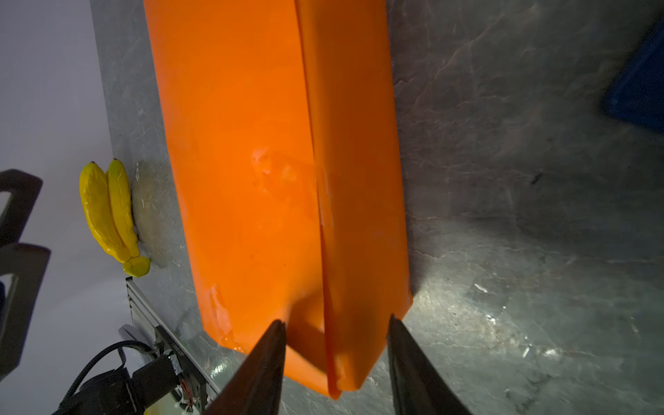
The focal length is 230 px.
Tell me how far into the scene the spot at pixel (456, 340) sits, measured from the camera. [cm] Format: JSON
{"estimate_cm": 14.0}

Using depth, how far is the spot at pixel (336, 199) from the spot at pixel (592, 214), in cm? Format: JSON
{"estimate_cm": 11.0}

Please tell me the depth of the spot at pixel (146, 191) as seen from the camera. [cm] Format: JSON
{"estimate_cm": 42.7}

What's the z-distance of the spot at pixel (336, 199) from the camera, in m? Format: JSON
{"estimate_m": 0.088}

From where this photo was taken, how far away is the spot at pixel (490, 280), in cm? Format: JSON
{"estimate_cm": 12.6}

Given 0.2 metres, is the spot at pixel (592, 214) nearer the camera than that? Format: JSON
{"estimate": true}

